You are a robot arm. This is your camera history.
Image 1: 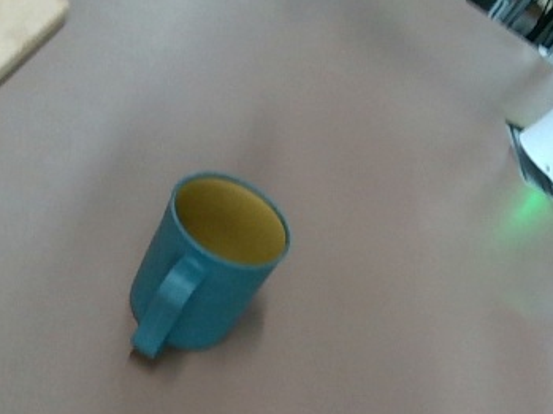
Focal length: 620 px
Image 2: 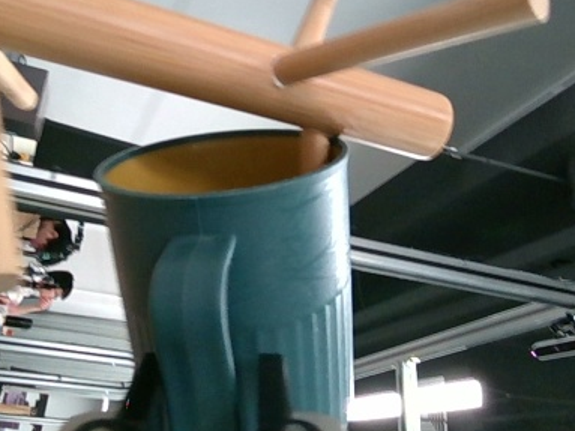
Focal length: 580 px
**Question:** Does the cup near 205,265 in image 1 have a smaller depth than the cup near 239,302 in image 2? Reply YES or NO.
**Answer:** NO

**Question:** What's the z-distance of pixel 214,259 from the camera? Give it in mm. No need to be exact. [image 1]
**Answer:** Around 355 millimetres

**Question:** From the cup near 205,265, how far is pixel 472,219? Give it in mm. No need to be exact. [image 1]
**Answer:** Around 497 millimetres

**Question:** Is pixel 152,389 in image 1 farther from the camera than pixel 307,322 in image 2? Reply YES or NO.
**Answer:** YES

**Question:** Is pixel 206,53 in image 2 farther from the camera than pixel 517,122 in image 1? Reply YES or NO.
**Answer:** NO

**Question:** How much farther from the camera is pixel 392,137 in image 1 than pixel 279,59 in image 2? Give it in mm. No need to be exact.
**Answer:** 637 millimetres

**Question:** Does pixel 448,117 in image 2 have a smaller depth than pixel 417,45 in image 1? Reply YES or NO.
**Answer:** YES

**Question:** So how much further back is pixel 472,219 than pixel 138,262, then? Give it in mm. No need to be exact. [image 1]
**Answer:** Around 307 millimetres

